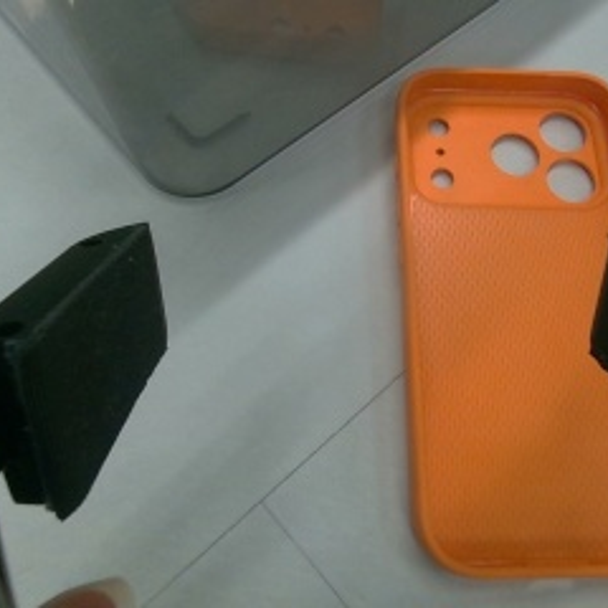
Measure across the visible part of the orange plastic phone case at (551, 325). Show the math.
Actual size ≈ 15.6 cm
Edge pixels: (540, 74), (562, 573)
Size in pixels = √((562 - 540)² + (573 - 74)²) = 499 px
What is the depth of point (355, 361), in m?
0.161
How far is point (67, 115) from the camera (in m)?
0.187
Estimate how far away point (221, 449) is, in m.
0.151
